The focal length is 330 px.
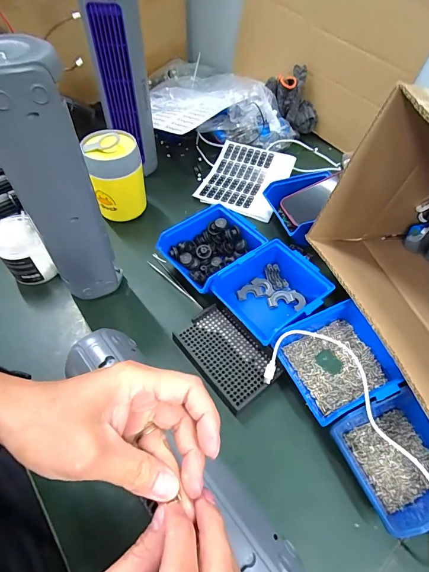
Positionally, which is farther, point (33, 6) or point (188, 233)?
point (33, 6)

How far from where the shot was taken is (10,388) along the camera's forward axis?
227mm

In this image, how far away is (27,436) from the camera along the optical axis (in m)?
0.20

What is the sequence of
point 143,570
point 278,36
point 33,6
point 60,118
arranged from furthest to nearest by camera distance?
point 278,36 → point 33,6 → point 60,118 → point 143,570

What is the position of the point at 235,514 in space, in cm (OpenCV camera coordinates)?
(1.8, 19.8, 28.5)

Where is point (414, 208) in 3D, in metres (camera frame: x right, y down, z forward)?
(0.315, -0.122, 0.518)

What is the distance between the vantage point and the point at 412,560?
333mm

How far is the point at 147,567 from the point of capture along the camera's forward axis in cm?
19.7

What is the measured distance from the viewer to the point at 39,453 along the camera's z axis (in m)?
0.20

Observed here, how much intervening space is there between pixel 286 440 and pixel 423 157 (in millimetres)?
405

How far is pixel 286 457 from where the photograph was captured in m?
0.39

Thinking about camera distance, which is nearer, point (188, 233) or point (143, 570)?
point (143, 570)

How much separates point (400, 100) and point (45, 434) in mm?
442

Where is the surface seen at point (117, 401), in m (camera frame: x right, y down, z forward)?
(-0.064, 0.077, 0.218)

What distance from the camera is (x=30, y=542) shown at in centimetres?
41.1

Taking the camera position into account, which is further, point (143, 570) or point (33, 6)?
point (33, 6)

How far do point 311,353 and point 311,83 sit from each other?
25.64 inches

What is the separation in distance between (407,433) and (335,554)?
0.16 metres

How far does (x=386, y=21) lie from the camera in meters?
0.77

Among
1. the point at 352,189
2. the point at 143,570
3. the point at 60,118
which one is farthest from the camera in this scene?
the point at 352,189

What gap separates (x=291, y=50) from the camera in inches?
35.42

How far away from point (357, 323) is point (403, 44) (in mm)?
821

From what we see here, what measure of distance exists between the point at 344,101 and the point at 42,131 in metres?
0.72
